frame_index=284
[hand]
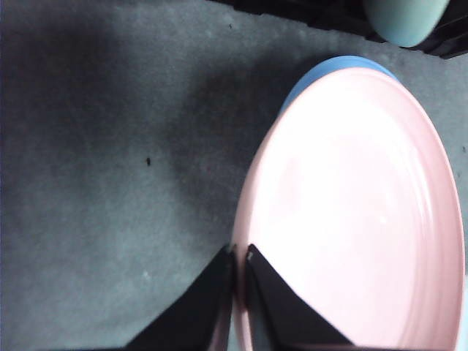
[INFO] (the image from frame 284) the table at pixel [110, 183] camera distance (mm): 206
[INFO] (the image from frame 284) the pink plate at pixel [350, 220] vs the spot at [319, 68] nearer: pink plate at pixel [350, 220]
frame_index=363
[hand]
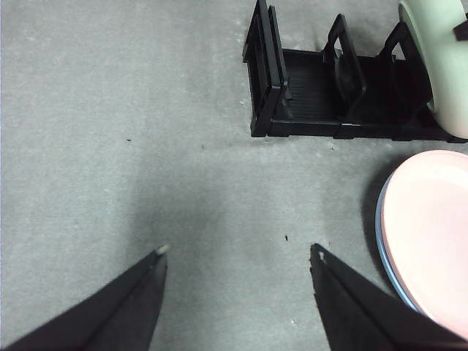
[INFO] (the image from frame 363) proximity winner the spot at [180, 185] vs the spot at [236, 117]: spot at [180, 185]
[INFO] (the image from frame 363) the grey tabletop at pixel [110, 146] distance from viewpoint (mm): 322
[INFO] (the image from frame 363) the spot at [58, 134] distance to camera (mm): 317
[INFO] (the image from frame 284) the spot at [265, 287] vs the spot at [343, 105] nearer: spot at [265, 287]
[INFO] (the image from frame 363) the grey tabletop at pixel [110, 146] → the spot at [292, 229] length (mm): 194
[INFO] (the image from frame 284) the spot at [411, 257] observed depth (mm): 232
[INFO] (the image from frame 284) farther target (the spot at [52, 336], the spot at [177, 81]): spot at [177, 81]
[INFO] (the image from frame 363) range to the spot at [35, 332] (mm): 73
